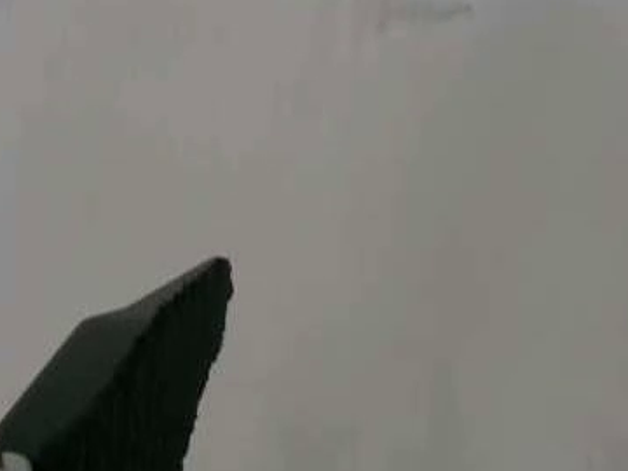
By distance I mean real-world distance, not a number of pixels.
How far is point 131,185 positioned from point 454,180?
21.5cm

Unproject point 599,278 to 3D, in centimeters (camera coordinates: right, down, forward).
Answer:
(19.9, 2.2, 36.8)

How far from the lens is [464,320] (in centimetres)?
38.5

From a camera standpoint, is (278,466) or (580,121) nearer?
(580,121)

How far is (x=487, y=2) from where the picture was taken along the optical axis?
0.350 metres

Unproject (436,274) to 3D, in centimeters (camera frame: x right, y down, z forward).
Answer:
(8.6, 2.0, 38.3)

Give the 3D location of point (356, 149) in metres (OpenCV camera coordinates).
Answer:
(0.029, -0.042, 0.376)

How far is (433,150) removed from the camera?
369 mm

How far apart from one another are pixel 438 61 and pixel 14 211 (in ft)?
0.958

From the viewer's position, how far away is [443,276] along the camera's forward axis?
0.382m

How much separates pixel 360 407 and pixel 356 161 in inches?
5.24

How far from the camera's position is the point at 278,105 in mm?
378

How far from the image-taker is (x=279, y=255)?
39.5 cm

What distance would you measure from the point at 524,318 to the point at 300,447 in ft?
0.581

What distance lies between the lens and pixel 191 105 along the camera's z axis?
0.385 metres

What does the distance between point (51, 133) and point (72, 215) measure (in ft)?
0.136

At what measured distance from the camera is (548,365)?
1.258 ft

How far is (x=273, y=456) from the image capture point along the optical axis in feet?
1.380

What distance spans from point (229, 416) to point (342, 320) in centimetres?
10.0
